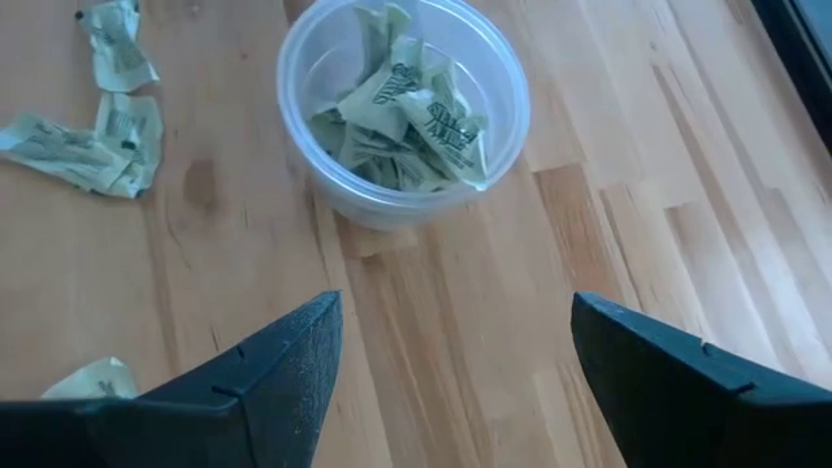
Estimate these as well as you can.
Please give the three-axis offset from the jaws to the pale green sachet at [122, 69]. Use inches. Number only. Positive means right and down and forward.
[-7.0, -2.4, 6.0]
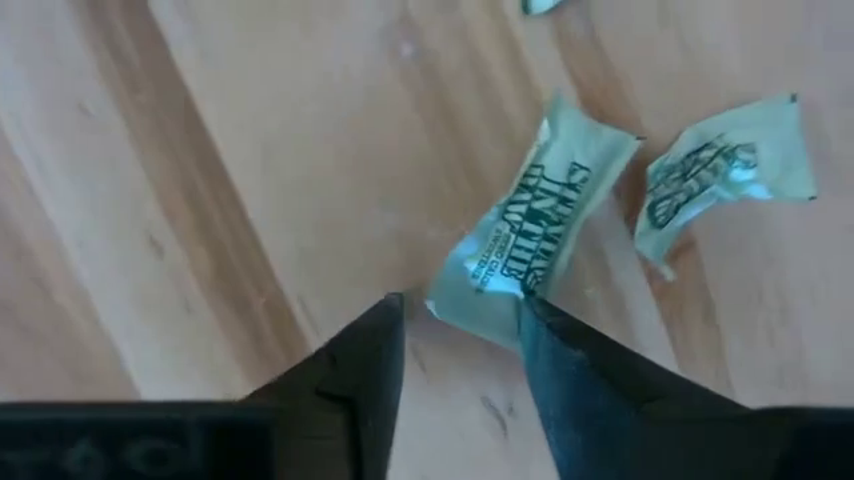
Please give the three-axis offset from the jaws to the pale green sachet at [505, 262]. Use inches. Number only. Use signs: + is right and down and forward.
[0.3, -0.6, 0.1]
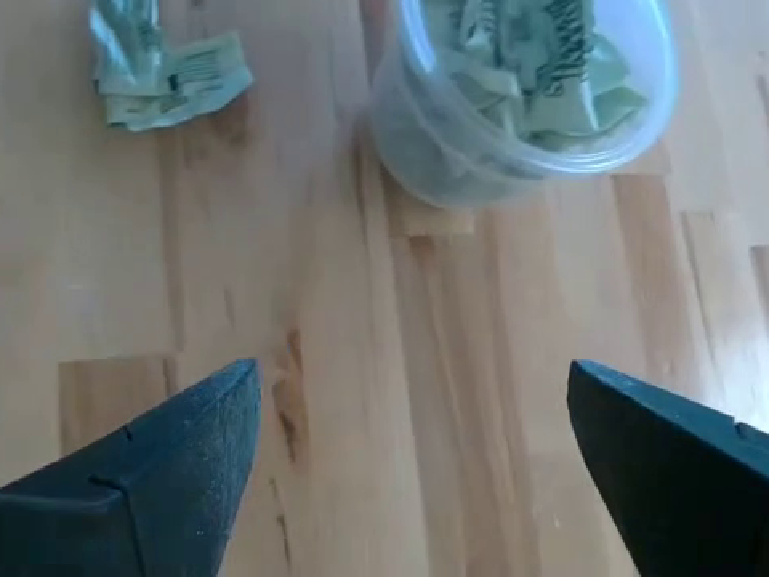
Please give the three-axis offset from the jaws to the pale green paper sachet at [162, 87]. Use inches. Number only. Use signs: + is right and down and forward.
[-3.8, -2.3, 5.1]
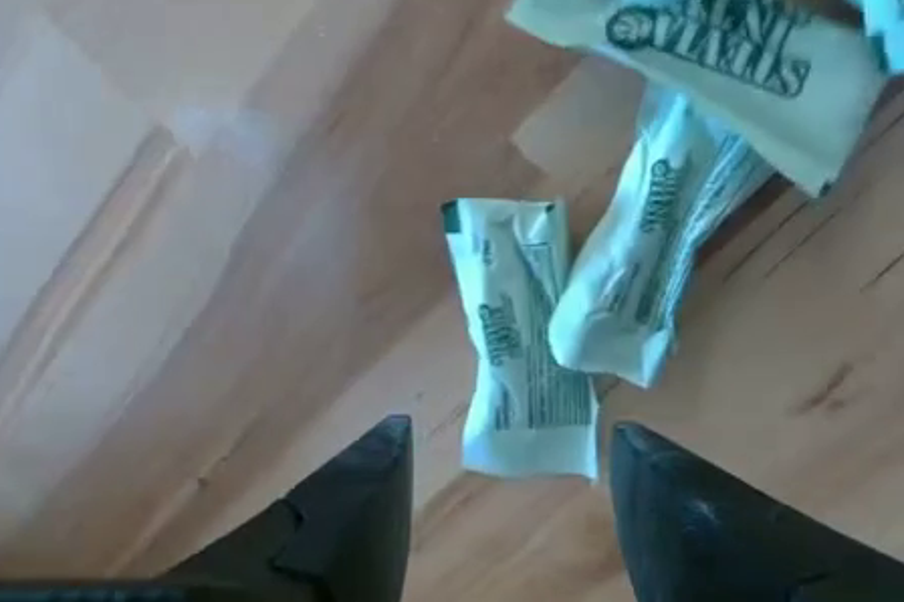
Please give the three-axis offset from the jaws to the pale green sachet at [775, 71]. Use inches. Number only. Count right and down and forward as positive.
[1.7, -2.4, 0.9]
